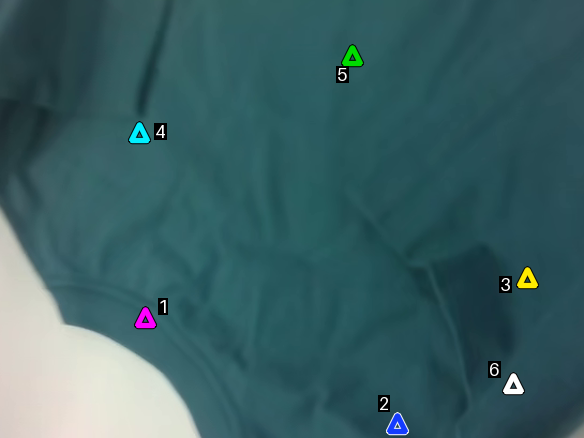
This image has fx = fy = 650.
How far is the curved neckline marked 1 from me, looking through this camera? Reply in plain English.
It's about 13.2 inches away.
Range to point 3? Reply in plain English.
Depth: 9.0 inches.
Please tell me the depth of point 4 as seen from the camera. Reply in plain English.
About 14.4 inches from the camera.
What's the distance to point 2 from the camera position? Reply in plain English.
About 9.7 inches from the camera.
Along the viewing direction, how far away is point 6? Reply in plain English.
About 8.8 inches from the camera.
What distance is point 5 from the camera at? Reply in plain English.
Close to 11.5 inches.
